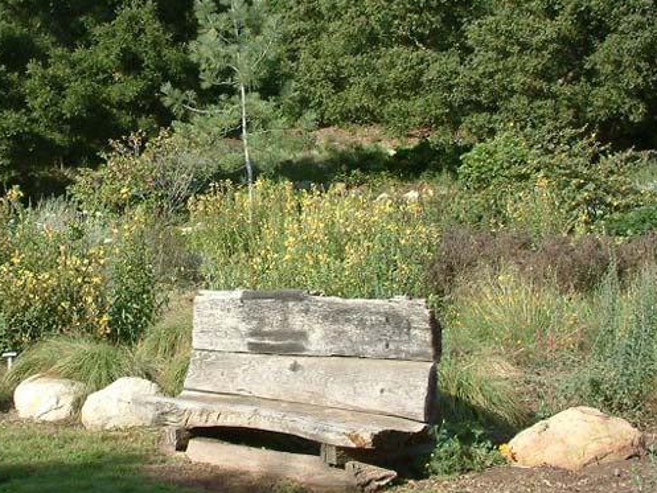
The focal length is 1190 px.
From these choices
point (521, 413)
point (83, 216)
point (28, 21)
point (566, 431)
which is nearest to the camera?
point (566, 431)

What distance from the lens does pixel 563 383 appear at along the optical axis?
7.43 metres

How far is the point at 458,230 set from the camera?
11.4 meters

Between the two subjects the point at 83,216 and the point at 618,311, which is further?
the point at 83,216

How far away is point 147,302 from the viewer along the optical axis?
29.7ft

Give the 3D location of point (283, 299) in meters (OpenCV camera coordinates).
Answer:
(-0.26, 0.31, 6.87)

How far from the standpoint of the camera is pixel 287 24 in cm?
2635

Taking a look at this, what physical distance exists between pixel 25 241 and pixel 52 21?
1396 centimetres

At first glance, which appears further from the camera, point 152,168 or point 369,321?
point 152,168

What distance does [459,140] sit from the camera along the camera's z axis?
24.3 m

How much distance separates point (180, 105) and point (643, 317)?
1400 centimetres

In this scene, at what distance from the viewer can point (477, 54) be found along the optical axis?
21.5 metres

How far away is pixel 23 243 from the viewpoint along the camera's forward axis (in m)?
9.31

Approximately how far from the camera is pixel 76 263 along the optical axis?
897cm

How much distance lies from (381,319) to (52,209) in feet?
21.2

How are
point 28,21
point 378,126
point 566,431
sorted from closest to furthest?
point 566,431 → point 28,21 → point 378,126

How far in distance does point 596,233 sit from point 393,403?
23.3 feet

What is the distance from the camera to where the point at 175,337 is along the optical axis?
857 cm

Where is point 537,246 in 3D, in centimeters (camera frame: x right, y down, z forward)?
(184, 0, 1074)

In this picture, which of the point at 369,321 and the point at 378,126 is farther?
the point at 378,126

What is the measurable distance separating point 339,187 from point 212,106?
8719 millimetres

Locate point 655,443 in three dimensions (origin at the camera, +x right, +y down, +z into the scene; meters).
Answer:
(1.77, 1.07, 6.65)

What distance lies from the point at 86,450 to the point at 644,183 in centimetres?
1362
